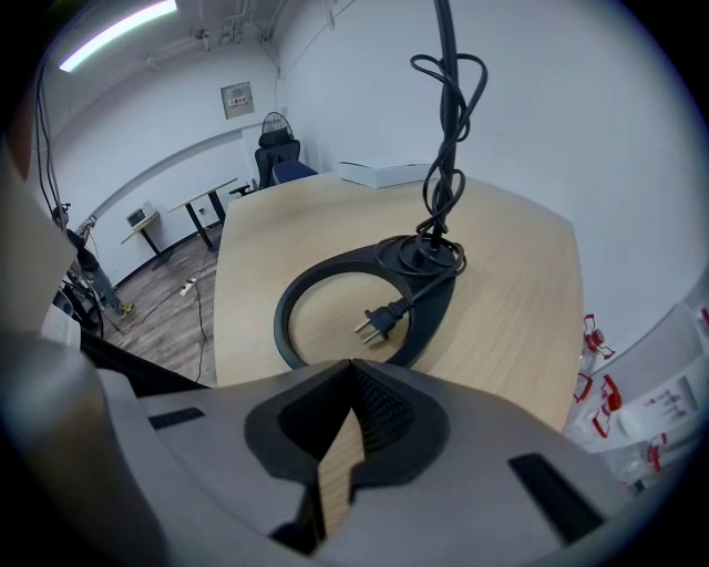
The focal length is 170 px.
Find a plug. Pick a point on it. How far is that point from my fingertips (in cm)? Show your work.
Where the fingertips would meet: at (344, 358), depth ≈ 10.7 cm
Plug: at (382, 319), depth ≈ 14.0 cm
Forward = object depth - fingertip depth = 14.0 - 10.7 = 3.3 cm
Right of the fingertips ≈ 3.0 cm
Down from the fingertips ≈ -1.9 cm
Straight-line distance = √(forward² + right² + down²) = √(3.3² + 3.0² + (-1.9)²) = 4.8 cm
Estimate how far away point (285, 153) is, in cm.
131.1
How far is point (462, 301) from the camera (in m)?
0.162
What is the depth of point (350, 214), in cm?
33.5
